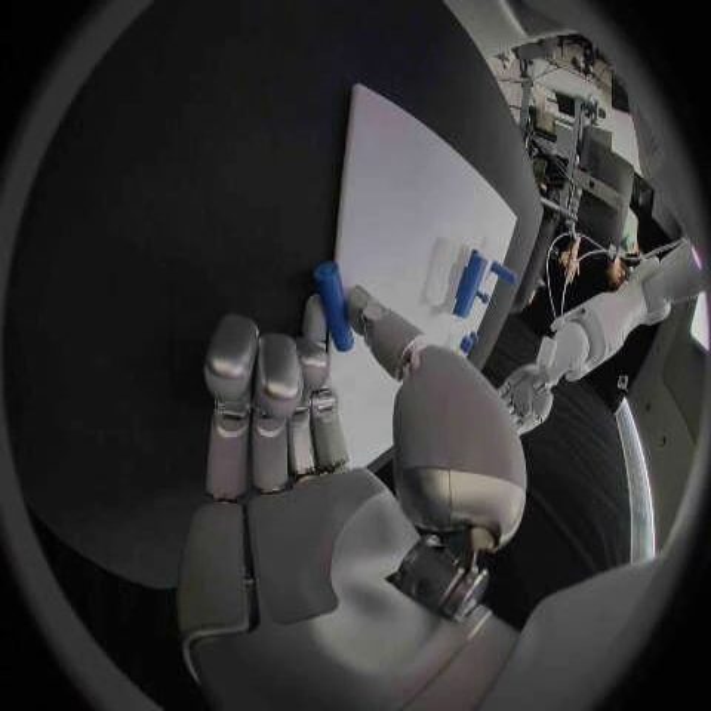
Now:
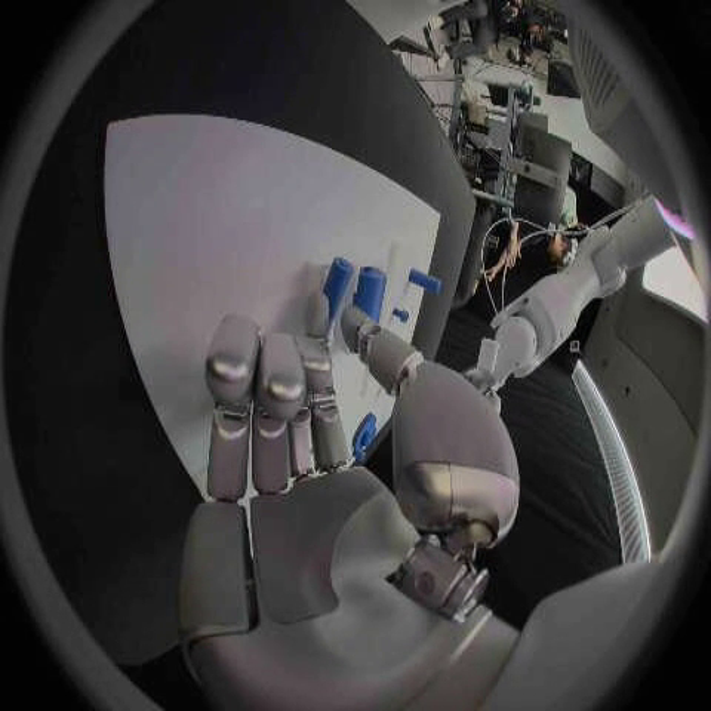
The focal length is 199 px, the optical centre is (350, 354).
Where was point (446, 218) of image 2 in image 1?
[519, 218]
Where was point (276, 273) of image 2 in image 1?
[425, 234]
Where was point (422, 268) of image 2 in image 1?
[500, 261]
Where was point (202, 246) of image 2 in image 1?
[395, 198]
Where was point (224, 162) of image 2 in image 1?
[414, 148]
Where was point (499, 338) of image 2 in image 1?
[557, 339]
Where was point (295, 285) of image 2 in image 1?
[432, 247]
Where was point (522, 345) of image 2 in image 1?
[576, 349]
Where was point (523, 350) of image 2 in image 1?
[576, 354]
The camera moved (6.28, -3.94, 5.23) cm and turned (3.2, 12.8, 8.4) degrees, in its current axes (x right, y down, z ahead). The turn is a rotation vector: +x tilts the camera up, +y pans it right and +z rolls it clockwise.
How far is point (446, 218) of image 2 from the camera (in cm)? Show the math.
In image 1: (519, 218)
Lens distortion: too large to triangulate
Depth: about 32.0 cm
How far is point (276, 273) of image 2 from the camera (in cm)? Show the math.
In image 1: (425, 234)
Lens distortion: too large to triangulate
Depth: about 11.4 cm
